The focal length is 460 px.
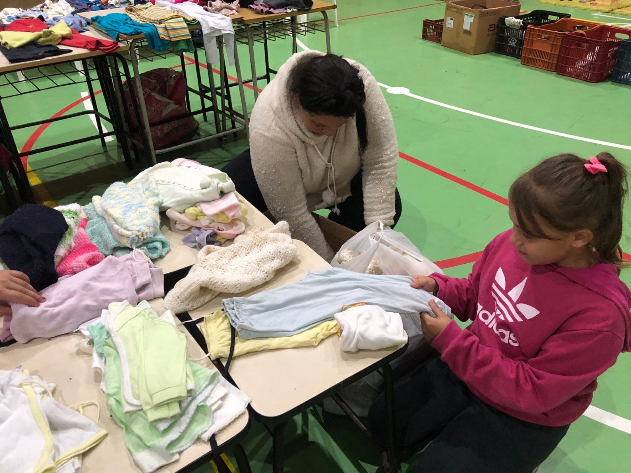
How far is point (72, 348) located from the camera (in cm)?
122

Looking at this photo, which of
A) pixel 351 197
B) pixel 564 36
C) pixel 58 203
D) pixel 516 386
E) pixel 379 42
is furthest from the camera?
pixel 379 42

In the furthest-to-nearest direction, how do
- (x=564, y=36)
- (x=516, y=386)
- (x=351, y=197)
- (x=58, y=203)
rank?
(x=564, y=36) → (x=58, y=203) → (x=351, y=197) → (x=516, y=386)

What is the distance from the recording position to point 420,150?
3.60 m

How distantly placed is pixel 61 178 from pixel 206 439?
3.24 metres

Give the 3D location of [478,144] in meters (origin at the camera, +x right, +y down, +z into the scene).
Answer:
(1.30, -0.73, 3.63)

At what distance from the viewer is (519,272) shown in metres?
1.31

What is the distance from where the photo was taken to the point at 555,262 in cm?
122

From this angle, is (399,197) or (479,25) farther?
(479,25)

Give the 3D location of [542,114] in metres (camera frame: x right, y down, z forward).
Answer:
(2.00, -1.08, 4.05)

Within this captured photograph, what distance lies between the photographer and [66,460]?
940 mm

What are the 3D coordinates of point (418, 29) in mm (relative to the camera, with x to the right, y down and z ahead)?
(1457, -2925, 6469)

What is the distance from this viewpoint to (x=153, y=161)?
130 inches

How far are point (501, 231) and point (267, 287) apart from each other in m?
1.82

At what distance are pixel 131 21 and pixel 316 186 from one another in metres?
1.95

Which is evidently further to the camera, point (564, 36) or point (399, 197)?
point (564, 36)

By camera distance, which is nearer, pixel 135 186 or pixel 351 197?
pixel 135 186

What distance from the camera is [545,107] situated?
4168mm

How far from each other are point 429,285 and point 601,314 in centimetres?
53

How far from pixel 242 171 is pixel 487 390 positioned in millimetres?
1521

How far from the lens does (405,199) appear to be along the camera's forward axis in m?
3.08

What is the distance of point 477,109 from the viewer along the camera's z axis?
4.20 m

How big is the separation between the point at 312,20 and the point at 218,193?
6106 mm
